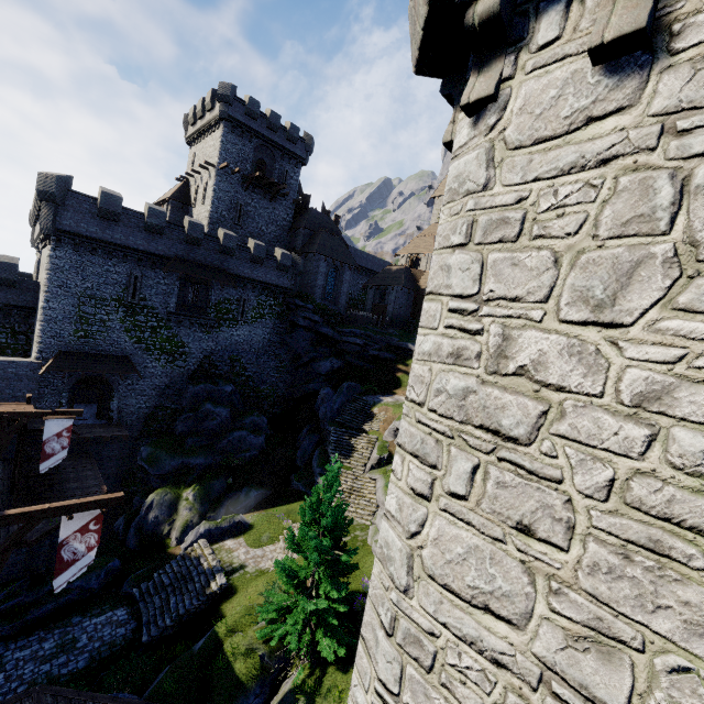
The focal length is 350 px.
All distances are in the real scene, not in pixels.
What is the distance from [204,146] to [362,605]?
44.7 metres

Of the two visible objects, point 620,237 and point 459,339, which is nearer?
point 620,237

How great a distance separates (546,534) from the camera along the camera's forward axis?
2.43 metres

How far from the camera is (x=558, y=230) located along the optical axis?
101 inches

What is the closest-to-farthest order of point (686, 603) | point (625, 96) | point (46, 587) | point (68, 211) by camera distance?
point (686, 603), point (625, 96), point (46, 587), point (68, 211)

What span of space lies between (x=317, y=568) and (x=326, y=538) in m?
1.96

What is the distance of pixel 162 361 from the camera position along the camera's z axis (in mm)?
30375

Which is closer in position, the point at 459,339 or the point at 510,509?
the point at 510,509

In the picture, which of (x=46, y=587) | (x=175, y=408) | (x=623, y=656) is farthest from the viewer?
(x=175, y=408)

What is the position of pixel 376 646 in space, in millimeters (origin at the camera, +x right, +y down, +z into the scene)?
(240, 2856, 3416)

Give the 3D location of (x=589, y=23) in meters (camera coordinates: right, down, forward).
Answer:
(1.70, -2.36, 2.53)

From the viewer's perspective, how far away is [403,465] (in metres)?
3.45

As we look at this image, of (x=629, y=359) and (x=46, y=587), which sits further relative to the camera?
(x=46, y=587)

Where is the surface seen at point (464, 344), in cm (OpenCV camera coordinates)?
(96, -6, 299)

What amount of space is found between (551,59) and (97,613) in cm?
2625

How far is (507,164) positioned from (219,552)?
79.9 feet

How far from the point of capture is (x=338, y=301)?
42.6 m

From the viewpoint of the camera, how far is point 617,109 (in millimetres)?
2357

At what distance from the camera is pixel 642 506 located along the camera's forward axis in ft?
6.84

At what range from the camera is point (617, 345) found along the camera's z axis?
88.3 inches

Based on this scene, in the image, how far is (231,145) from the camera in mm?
36688

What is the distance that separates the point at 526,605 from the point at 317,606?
43.8 feet

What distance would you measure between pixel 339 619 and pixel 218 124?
140ft
